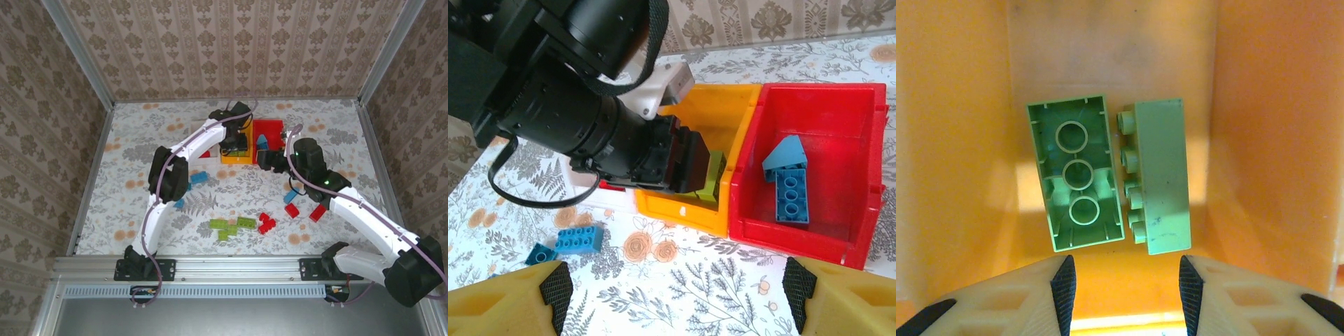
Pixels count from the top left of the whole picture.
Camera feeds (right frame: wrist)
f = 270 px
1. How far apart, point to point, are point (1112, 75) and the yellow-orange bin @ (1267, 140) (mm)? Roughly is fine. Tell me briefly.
Straight line: 74 mm.
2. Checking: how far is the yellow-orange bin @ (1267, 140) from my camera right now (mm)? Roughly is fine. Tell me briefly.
Depth: 100 mm.
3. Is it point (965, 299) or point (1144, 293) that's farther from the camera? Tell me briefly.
Point (1144, 293) lies farther out.
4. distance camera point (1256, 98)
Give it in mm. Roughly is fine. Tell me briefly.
Roughly 106 mm.
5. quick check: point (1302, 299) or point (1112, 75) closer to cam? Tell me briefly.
point (1302, 299)
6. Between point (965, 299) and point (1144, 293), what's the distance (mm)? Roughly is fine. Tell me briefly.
That's roughly 88 mm.
